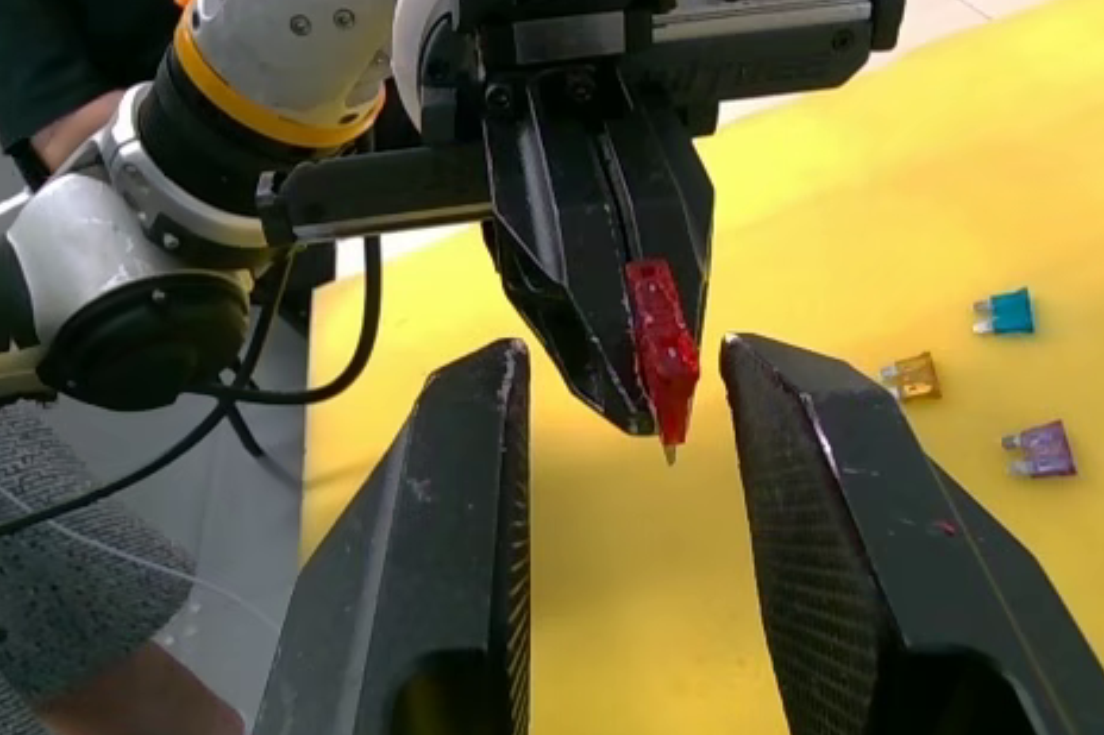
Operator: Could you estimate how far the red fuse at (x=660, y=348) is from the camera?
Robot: 10.7 cm
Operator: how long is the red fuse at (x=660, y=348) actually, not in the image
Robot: 2.4 cm
